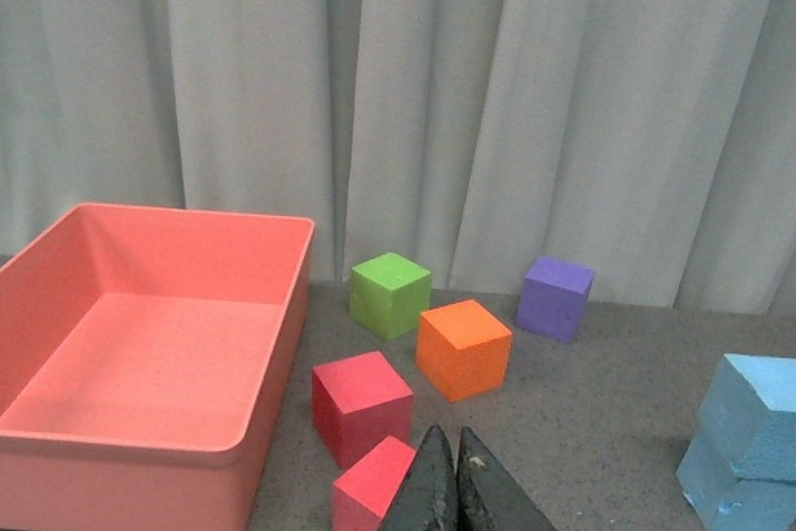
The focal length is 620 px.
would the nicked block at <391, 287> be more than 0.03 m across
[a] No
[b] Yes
b
